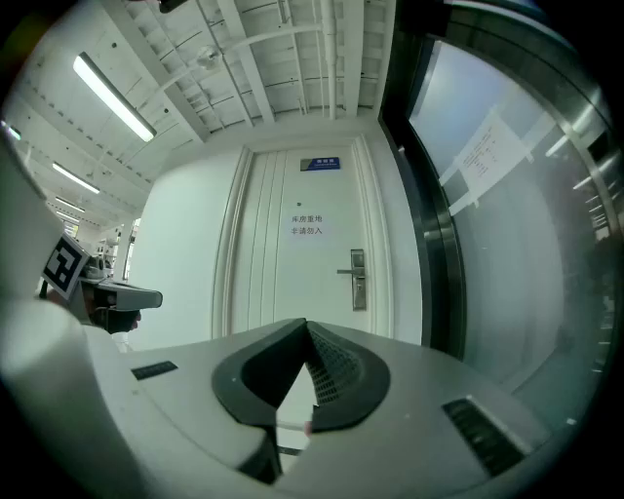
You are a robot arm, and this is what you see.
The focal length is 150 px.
Query: Depth to the spot at (251, 132), please.
Result: 1177 millimetres.
Query: Next, the distance between the spot at (357, 291) and the spot at (239, 268).
Result: 703 millimetres.
Query: Find the distance between the spot at (239, 268) and the camera.
Result: 848 millimetres.
Query: Estimate depth: the spot at (266, 185).
Result: 997 millimetres.
Query: How far does the spot at (368, 189) lie from the point of view of this shot?
Result: 867 millimetres.
Query: how far is the spot at (358, 281) from the spot at (251, 132) in real life
Result: 1627 millimetres.
Query: Camera distance of the spot at (357, 291)?
Result: 747 millimetres.
